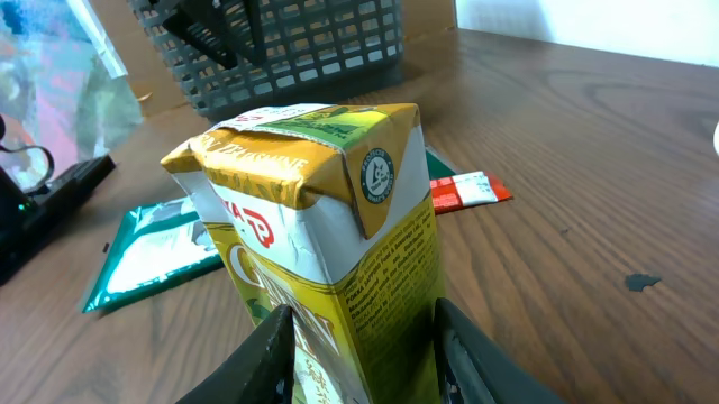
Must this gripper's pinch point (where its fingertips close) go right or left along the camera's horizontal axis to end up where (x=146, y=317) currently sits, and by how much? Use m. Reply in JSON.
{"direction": "left", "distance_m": 0.143}

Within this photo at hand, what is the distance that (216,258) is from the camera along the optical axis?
0.271m

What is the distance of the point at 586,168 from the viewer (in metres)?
0.270

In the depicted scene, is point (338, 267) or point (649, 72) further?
point (649, 72)

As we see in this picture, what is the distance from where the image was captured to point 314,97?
1.884 ft

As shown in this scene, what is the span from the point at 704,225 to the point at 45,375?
0.397 meters

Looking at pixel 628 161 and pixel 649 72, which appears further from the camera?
pixel 649 72

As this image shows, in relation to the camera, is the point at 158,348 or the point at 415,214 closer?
the point at 415,214

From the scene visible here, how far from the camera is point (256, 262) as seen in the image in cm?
8.9

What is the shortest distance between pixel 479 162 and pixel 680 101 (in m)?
0.191

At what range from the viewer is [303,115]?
8.3cm

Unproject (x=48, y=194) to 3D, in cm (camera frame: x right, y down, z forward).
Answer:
(-38.0, -0.7, 44.6)

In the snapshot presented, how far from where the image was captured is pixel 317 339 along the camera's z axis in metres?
0.081

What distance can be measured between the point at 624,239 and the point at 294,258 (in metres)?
0.212

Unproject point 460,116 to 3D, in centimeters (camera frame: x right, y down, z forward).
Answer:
(11.8, -9.6, 41.3)

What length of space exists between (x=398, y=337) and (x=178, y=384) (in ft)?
0.551

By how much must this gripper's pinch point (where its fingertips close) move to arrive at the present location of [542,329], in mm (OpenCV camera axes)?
(88, 26, 76)

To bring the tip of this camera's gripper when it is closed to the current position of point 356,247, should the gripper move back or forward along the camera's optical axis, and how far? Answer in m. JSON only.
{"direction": "back", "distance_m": 0.027}

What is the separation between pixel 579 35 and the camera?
0.534 m

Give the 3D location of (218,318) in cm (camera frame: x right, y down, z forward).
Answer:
(-8.7, 7.5, 23.0)

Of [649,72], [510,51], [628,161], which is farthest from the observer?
[510,51]

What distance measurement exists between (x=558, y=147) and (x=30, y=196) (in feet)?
1.913

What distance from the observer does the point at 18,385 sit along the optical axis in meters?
0.223

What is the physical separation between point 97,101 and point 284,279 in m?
1.038

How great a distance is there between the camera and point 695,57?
1.265 ft

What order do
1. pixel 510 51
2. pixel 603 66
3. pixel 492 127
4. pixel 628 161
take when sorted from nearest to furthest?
pixel 628 161 < pixel 492 127 < pixel 603 66 < pixel 510 51

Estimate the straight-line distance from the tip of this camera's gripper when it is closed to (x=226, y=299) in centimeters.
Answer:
17.4
